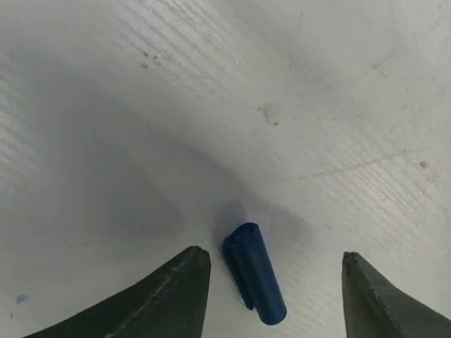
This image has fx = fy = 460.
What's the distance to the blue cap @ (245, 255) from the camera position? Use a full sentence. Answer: From the lens, the blue cap @ (245, 255) is about 6 inches away.
